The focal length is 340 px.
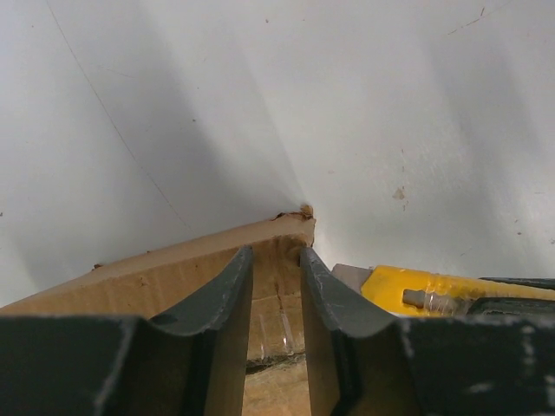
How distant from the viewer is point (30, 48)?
0.935 ft

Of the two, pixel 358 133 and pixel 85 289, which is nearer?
pixel 85 289

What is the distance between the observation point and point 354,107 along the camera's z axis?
0.882ft

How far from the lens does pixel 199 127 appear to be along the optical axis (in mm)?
282

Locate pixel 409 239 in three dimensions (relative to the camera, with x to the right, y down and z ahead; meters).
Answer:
(0.107, 0.024, 0.280)

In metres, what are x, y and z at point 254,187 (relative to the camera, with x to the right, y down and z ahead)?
(-0.022, -0.019, 0.285)

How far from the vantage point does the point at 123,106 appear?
11.22 inches

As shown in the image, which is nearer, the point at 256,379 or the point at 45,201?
the point at 256,379

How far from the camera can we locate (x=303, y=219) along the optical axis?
0.272 meters

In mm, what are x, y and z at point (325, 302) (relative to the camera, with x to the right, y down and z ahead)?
(12, 24, 88)

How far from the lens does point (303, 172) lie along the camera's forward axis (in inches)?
11.01

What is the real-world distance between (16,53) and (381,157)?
0.319 metres

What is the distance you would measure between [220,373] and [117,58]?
293 millimetres

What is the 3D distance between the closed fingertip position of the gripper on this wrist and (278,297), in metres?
0.023

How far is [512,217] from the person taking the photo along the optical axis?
270 millimetres

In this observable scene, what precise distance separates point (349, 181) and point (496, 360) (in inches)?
9.90

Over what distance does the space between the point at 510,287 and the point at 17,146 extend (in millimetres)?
376

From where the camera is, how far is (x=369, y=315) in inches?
3.08

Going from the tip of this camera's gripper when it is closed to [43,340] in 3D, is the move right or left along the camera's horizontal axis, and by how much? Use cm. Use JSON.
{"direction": "left", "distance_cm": 2.2}

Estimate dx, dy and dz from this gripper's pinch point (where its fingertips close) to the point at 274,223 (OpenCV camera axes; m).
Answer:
(-0.003, -0.009, 0.099)

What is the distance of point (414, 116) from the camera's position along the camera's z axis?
0.266 metres

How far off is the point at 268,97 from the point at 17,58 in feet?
0.717

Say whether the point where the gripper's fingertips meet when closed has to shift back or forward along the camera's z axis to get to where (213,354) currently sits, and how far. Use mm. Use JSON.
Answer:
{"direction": "back", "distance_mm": 89}

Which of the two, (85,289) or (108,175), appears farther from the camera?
(108,175)

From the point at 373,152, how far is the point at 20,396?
0.883 ft
